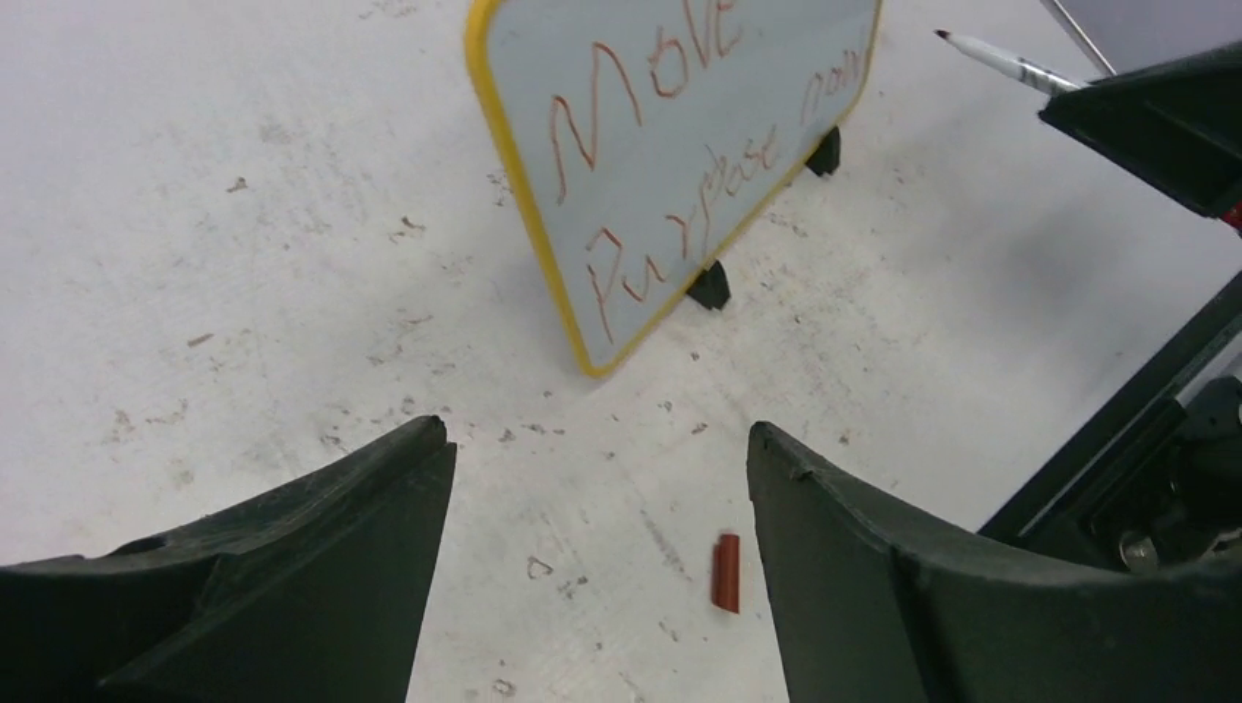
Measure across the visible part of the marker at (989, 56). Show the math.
Actual span ≈ 6.3 cm
Edge pixels: (941, 37), (1071, 90)
Apparent span = √((1071 - 941)² + (90 - 37)²) = 140 px
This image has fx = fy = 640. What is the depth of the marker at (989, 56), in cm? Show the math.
Depth = focal length × actual span / apparent span = 640 × 6.3 / 140 = 28.8 cm
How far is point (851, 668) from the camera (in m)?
0.080
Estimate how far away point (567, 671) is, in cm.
32.6
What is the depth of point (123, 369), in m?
0.318
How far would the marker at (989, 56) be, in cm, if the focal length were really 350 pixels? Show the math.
Depth = focal length × actual span / apparent span = 350 × 6.3 / 140 = 15.8 cm
